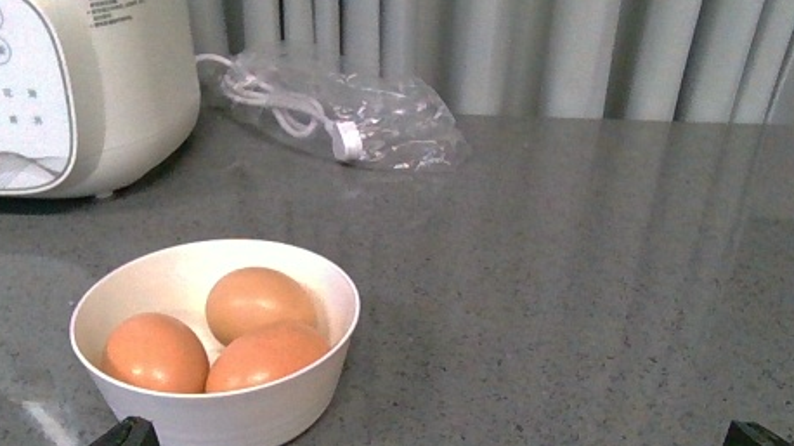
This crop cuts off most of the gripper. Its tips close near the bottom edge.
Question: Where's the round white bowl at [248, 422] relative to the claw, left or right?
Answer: left

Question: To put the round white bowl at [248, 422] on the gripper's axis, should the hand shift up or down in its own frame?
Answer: down

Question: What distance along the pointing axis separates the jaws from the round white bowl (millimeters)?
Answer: 121

